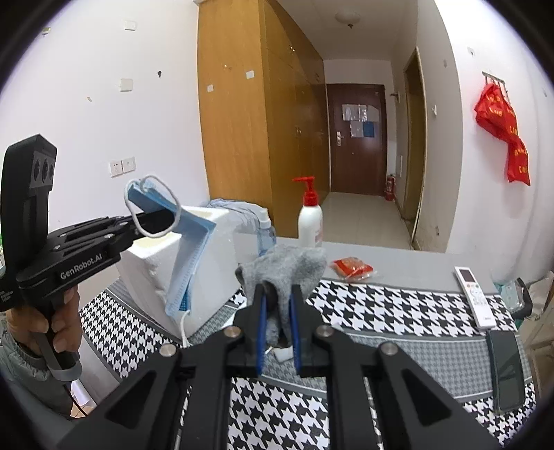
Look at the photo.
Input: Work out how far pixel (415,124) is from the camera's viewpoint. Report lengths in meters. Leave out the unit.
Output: 1.89
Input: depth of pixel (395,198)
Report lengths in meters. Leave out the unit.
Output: 3.11
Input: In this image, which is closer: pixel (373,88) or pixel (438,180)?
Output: pixel (438,180)
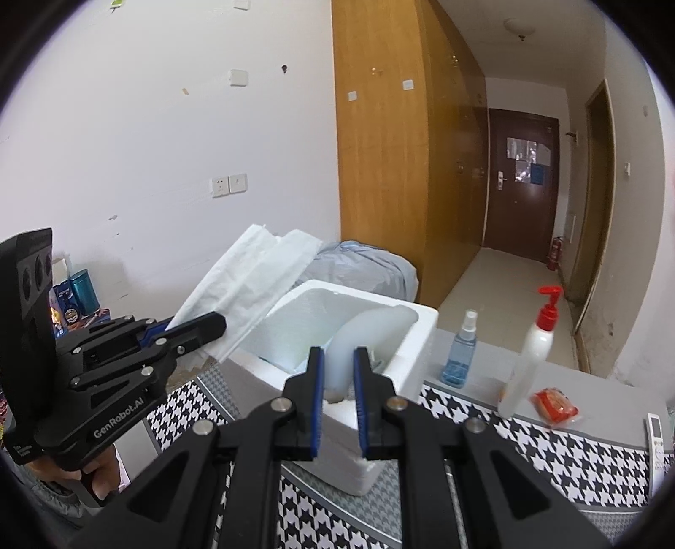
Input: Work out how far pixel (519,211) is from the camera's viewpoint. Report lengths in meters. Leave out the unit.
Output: 2.77
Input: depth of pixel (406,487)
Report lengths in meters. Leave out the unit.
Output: 0.05
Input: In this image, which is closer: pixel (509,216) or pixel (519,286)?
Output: pixel (519,286)
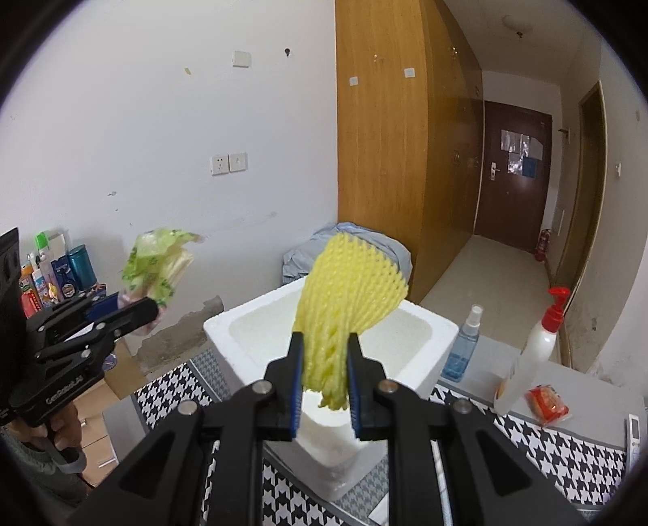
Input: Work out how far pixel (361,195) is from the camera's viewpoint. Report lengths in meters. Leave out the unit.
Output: 1.46
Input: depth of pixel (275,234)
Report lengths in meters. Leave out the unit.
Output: 1.30
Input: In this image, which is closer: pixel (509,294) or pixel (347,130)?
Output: pixel (347,130)
